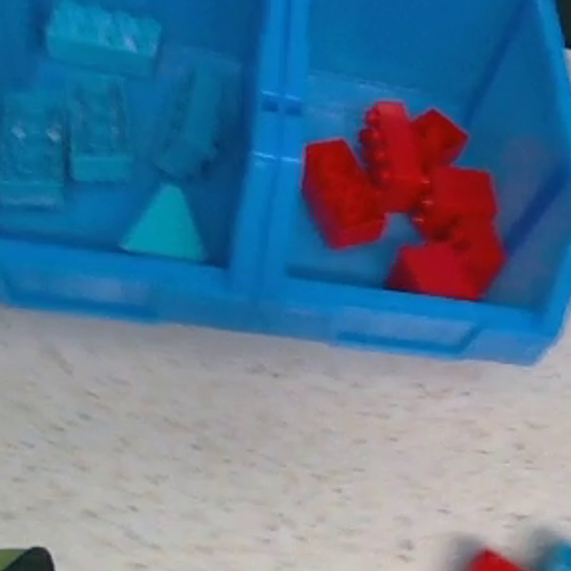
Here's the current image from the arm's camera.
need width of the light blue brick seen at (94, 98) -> 3.1 cm
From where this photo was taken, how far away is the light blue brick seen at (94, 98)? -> 43.6 cm
